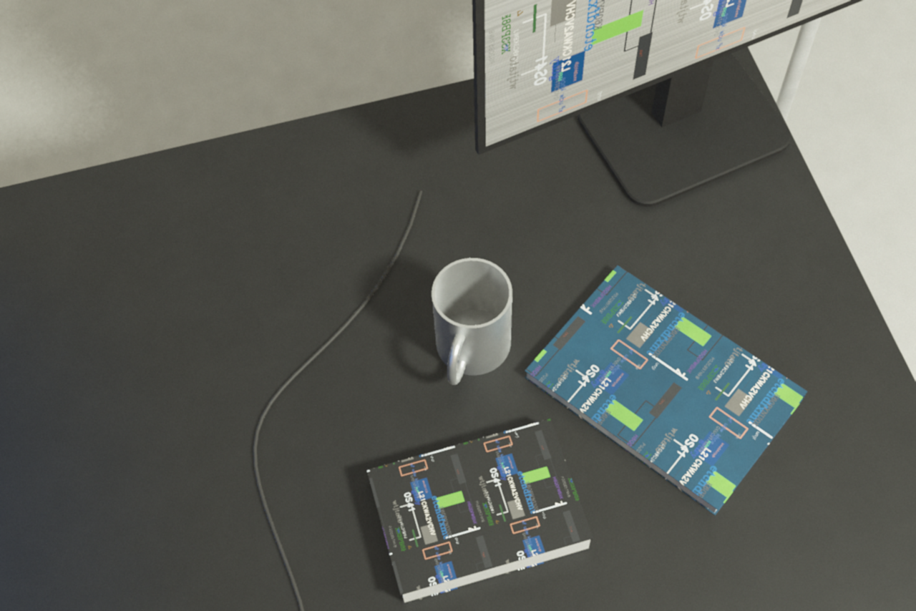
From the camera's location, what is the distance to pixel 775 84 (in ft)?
8.027

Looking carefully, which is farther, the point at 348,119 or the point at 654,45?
the point at 348,119

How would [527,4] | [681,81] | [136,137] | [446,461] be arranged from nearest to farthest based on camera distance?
[527,4]
[446,461]
[681,81]
[136,137]

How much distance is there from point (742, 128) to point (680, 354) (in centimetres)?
32.3

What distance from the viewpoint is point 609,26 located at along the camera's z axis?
1247 millimetres

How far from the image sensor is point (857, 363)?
1.334 meters

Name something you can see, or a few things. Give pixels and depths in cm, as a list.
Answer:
- book (479,510): 122.8 cm

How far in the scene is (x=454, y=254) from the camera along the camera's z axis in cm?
141.4

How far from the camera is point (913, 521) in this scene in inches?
49.13

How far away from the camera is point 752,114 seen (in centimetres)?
148.6

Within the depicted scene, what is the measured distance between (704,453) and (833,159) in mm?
1259

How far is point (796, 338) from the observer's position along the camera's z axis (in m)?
1.351

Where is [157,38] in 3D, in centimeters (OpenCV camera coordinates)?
(-62.5, -55.5, 254.5)

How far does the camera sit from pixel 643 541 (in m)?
1.245

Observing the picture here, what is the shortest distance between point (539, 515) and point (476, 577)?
0.286ft

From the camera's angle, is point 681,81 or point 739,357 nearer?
point 739,357

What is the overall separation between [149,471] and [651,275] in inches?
23.36

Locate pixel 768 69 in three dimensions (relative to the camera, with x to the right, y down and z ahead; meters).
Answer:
(0.624, -0.474, 2.465)
